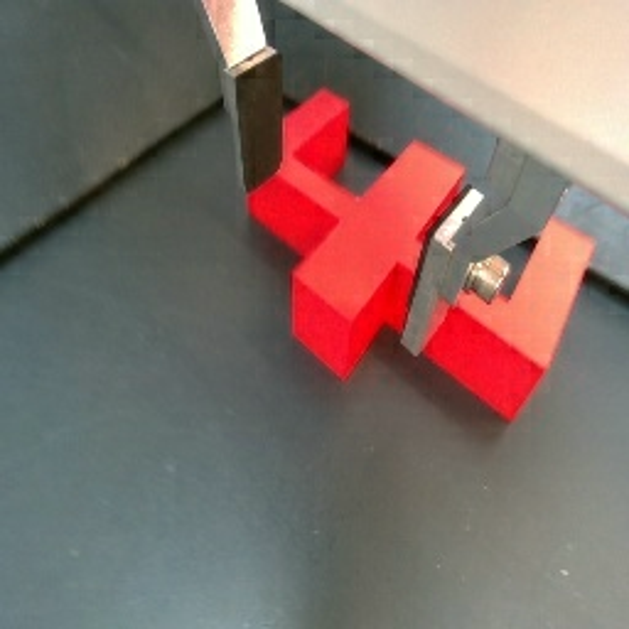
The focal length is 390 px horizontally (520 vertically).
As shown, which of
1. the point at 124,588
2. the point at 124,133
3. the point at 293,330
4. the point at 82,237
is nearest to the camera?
the point at 124,588

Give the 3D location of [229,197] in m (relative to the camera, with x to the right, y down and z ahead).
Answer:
(-0.046, -0.053, 0.228)

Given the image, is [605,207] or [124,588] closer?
[124,588]

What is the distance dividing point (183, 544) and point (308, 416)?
0.059m

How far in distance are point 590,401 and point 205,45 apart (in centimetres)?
27.4

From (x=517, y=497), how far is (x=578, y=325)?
8.4cm

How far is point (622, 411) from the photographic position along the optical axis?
165mm

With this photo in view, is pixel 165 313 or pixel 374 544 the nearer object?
pixel 374 544

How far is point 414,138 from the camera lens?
0.234 meters

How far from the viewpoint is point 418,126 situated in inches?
9.14

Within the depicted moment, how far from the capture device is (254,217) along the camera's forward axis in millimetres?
219

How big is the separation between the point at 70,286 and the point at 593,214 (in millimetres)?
266

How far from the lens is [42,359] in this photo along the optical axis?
17.0cm

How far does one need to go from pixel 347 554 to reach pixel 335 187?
0.120 m

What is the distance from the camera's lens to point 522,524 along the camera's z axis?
0.463 feet

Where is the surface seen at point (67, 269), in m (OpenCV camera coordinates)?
(-0.123, -0.019, 0.197)

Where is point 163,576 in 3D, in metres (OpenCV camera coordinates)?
(-0.049, 0.066, 0.130)

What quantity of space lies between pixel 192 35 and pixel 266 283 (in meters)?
0.154

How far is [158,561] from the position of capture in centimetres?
13.2

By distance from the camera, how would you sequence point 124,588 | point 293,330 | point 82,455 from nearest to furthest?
point 124,588, point 82,455, point 293,330

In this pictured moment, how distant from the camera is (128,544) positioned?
0.134 metres

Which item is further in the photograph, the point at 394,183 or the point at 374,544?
the point at 394,183

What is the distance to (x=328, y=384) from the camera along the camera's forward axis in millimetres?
168
